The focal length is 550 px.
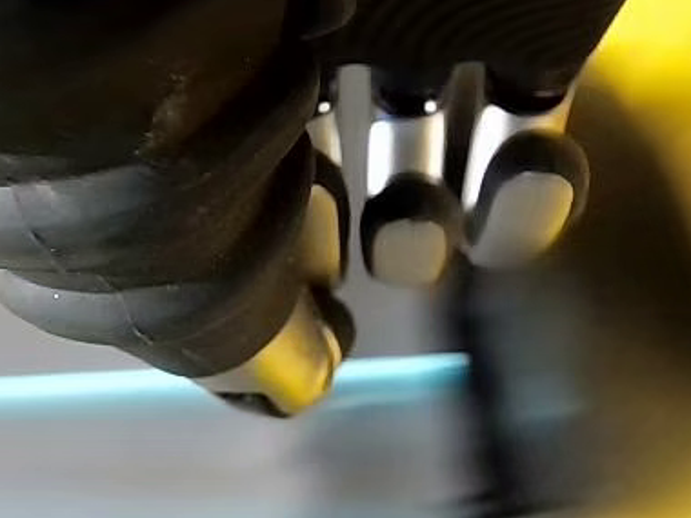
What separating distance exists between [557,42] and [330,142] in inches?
1.99

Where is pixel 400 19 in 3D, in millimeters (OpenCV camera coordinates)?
(9, -38, 88)

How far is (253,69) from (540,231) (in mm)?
90

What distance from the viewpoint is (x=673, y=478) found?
0.529ft

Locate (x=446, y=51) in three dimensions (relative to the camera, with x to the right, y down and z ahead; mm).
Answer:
(17, -36, 97)

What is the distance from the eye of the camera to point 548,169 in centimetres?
12.1

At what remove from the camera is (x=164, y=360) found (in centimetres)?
8.3

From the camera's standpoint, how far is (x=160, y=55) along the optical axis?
2.10 inches

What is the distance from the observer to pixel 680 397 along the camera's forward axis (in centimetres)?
17.1

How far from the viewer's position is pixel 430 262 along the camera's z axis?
13.5cm

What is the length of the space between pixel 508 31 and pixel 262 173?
51 millimetres

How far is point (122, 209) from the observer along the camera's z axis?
0.061 meters

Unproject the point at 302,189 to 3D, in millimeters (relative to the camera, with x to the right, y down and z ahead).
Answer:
(-7, -11, 90)

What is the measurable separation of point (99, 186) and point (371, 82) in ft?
0.258

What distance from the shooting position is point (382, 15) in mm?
87

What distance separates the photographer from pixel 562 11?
9.1 centimetres

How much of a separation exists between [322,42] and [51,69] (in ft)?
0.169
